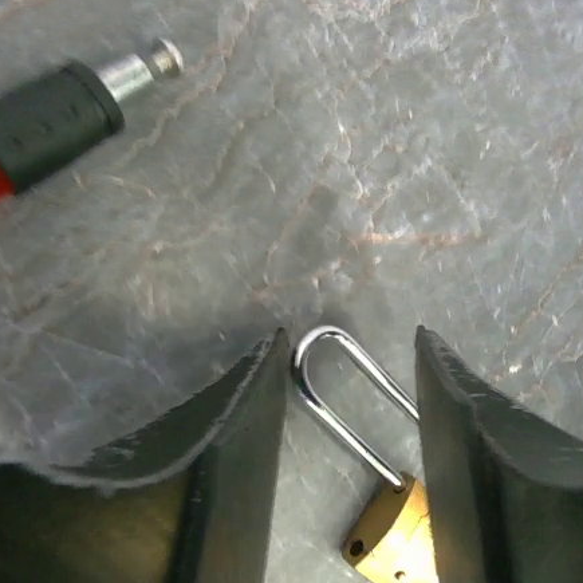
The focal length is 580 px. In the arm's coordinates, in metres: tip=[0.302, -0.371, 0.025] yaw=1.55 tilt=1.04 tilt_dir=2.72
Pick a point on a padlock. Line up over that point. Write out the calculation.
Padlock: pixel (389, 550)
Where the gripper would land: (322, 342)
Offset right in the image ≈ 0.017 m
Offset up in the image ≈ -0.059 m
Image right, in the arm's axes = (cos(yaw), sin(yaw)) = (cos(1.55), sin(1.55)) = (0.021, 1.000)
Image up, in the arm's axes = (-sin(yaw), cos(yaw)) = (-1.000, 0.021)
Move = offset right · image right + offset up · image up = 0.017 · (0.021, 1.000) + (-0.059) · (-1.000, 0.021) = (0.059, 0.016) m
Goal = tip + move = (0.302, -0.371) + (0.059, 0.016) = (0.361, -0.355) m
Length of the move = √(0.059² + 0.016²) = 0.061 m
Lined up before moving (within 0.02 m)? 0.061 ≥ 0.02, so no
